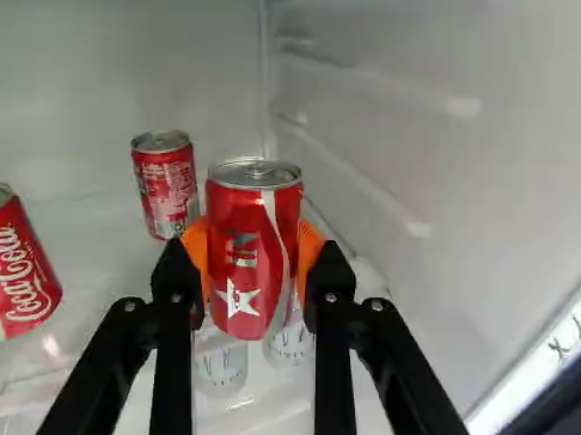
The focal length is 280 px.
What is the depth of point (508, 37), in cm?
13.3
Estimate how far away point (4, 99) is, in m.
0.31
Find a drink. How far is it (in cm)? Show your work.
Location: (164, 155)
Edge pixels: (138, 188), (195, 182)
Span in pixels = sqrt((195 - 138)^2 + (188 - 182)^2) = 57 px
True span ≈ 5.3 cm
Depth = focal length * true span / span in pixels = 280 * 5.3 / 57 = 26.0 cm
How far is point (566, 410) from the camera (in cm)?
13.9
